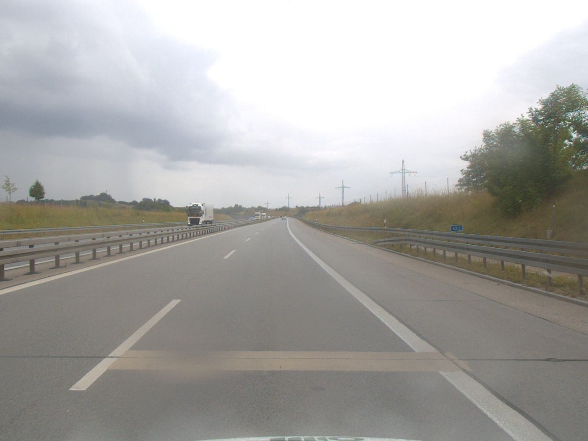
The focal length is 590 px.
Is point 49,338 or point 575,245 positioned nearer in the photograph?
point 49,338

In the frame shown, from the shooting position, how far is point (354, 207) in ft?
239

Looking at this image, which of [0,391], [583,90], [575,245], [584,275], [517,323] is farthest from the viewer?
[583,90]

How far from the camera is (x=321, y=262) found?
70.1 ft

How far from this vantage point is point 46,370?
5.90 m

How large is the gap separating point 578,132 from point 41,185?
69.9 meters

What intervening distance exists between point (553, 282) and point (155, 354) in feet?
32.4

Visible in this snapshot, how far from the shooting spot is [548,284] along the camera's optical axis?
1316cm

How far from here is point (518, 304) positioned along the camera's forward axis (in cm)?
1113

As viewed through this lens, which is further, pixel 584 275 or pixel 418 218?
pixel 418 218

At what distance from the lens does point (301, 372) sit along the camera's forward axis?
19.6ft

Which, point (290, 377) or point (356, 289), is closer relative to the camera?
point (290, 377)

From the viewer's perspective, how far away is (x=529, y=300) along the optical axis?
1160cm

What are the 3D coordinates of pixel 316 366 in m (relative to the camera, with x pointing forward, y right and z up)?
(6.25, 0.24, -1.46)

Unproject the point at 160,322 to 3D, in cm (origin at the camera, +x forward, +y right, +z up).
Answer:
(867, -195, -143)

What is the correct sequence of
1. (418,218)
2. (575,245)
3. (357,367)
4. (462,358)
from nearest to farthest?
1. (357,367)
2. (462,358)
3. (575,245)
4. (418,218)

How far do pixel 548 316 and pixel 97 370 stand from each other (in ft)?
23.6

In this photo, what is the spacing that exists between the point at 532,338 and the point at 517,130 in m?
24.7

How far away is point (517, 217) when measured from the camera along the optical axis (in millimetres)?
26880

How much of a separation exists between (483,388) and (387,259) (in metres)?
18.1

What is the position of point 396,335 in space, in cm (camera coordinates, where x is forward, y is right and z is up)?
(795, 137, -146)

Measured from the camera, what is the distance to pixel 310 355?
672 cm

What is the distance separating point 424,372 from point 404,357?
0.67m
